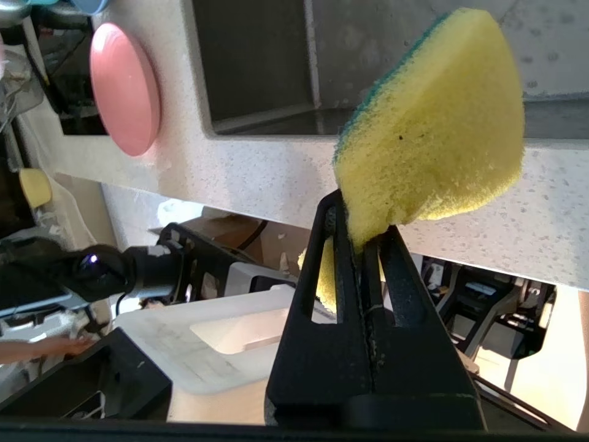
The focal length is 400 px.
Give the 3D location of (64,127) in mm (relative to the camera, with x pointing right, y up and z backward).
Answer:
(-560, 229, -994)

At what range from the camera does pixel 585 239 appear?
10.10 inches

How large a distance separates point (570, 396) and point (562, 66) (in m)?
0.884

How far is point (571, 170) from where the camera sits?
0.252 meters

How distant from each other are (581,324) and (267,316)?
79.0cm

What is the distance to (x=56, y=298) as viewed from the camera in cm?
55.5

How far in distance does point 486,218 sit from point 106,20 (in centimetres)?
68.3

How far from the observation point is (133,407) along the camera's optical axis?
285 millimetres

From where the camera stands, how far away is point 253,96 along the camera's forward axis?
60.6 centimetres

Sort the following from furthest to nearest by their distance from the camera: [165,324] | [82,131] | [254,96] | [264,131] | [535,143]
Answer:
1. [82,131]
2. [254,96]
3. [264,131]
4. [165,324]
5. [535,143]

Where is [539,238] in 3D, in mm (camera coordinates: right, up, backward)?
(178, -13, -278)

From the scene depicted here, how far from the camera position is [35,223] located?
140.8 cm

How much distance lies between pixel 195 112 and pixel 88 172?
0.519m

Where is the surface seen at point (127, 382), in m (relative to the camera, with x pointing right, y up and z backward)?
(-0.125, -0.122, -0.303)

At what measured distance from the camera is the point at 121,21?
63.9cm

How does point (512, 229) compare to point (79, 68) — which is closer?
point (512, 229)

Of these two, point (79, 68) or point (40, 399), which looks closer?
point (40, 399)

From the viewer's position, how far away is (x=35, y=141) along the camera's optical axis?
1.209 m

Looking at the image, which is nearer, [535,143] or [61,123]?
[535,143]

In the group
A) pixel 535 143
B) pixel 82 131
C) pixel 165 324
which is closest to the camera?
pixel 535 143

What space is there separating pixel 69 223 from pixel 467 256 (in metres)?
1.274

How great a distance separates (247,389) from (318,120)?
36.6 cm

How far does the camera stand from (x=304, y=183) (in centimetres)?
43.6
